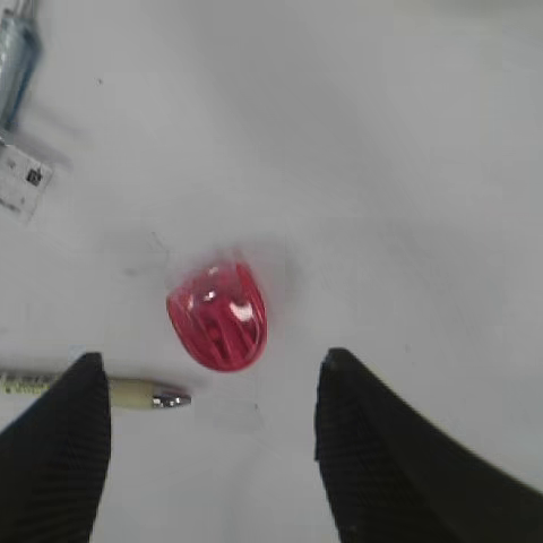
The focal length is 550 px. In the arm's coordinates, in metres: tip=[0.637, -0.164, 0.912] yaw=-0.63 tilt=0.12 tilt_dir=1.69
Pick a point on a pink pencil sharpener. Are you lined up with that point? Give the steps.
Pink pencil sharpener: pixel (217, 315)
Going straight down, the gripper lands at: (226, 218)
Offset right in the picture ≈ -0.003 m
Offset up in the picture ≈ -0.035 m
Picture right, in the arm's axes = (cos(yaw), sin(yaw)) = (cos(-0.63), sin(-0.63)) = (0.808, -0.589)
Picture up, in the arm's axes = (-sin(yaw), cos(yaw)) = (0.589, 0.808)
Move = offset right * picture right + offset up * picture up = -0.003 * (0.808, -0.589) + (-0.035) * (0.589, 0.808) = (-0.023, -0.027) m
New position = tip + move = (0.637, -0.164) + (-0.023, -0.027) = (0.614, -0.191) m
Distance to move = sqrt((-0.023)^2 + (-0.027)^2) = 0.035 m
Lined up (within 0.02 m)? 0.035 >= 0.02, so no
